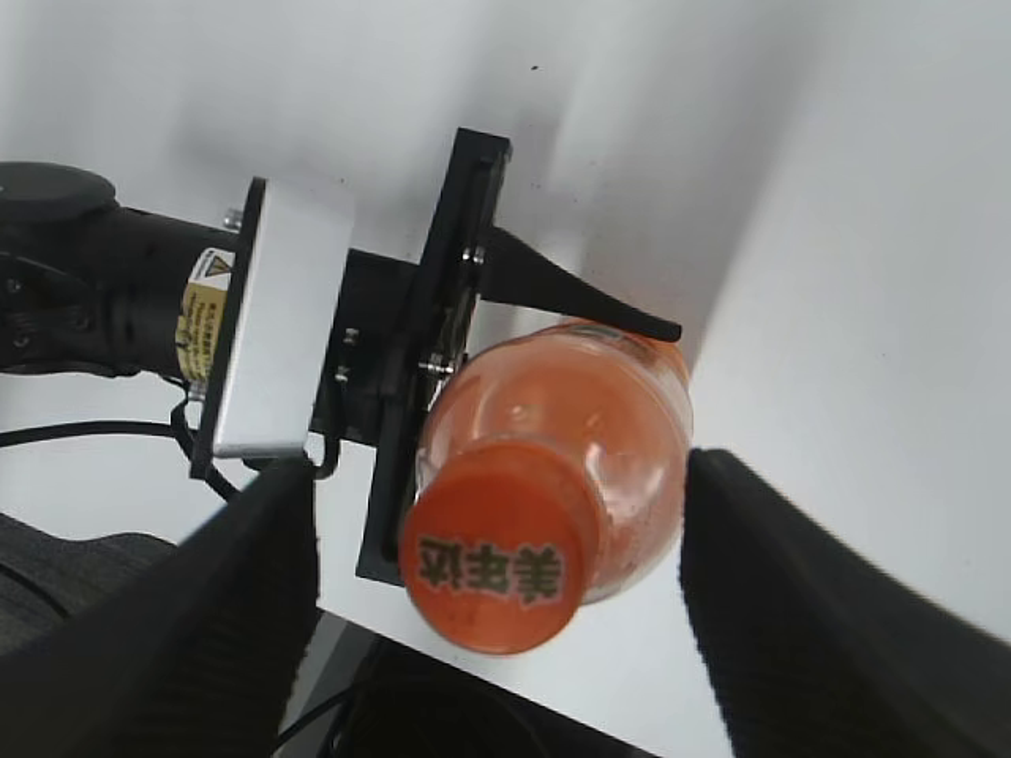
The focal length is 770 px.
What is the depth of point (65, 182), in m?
0.26
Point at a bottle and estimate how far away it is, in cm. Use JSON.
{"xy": [553, 450], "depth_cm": 12.6}
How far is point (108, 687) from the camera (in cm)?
6.5
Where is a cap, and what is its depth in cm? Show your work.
Location: (499, 540)
Edge pixels: (443, 635), (561, 458)
Span in pixels = √((561 − 443)² + (635 − 458)²) = 213 px
True span ≈ 3.2 cm
Distance = focal length × true span ÷ span in pixels = 770 × 3.2 ÷ 213 = 11.6 cm
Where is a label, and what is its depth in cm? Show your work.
Location: (201, 308)
Edge pixels: (187, 379), (214, 249)
Span in pixels = √((214 − 187)² + (379 − 249)²) = 133 px
True span ≈ 4.5 cm
Distance = focal length × true span ÷ span in pixels = 770 × 4.5 ÷ 133 = 26.1 cm
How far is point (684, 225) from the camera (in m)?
0.34
